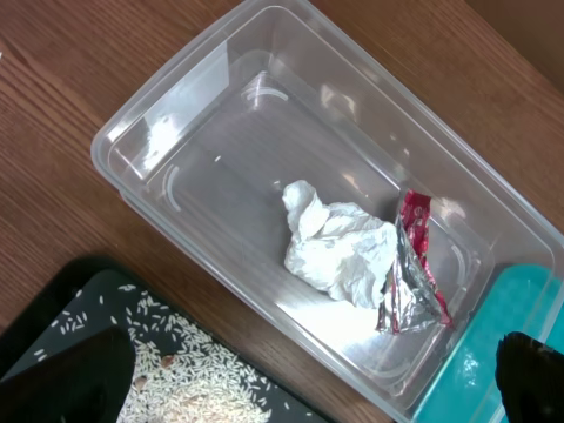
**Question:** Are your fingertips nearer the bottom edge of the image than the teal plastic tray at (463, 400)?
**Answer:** No.

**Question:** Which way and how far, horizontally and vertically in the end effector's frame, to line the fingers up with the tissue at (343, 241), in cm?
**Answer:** Right by 2.2 cm, down by 8.8 cm.

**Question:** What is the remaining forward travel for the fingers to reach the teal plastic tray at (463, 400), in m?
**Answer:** 0.173 m.

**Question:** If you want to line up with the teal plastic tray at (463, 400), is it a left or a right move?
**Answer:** Right.

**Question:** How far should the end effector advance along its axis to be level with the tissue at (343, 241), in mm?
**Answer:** 202 mm.

